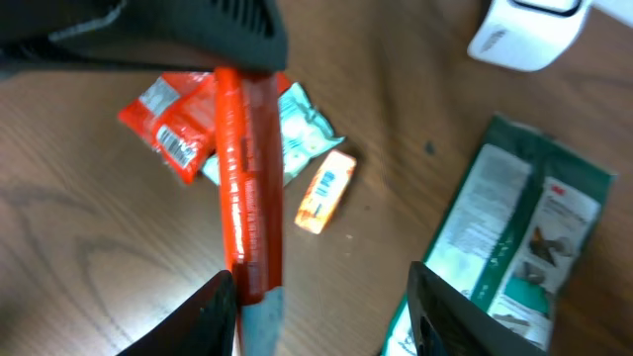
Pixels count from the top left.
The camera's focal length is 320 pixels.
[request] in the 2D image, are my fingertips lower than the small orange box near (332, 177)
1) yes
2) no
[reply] 1) yes
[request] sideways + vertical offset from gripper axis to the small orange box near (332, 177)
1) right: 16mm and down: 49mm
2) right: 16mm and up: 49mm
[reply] 1) right: 16mm and down: 49mm
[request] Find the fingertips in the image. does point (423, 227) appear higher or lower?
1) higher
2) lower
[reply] 1) higher
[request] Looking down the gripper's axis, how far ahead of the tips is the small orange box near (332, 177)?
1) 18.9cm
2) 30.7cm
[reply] 1) 18.9cm
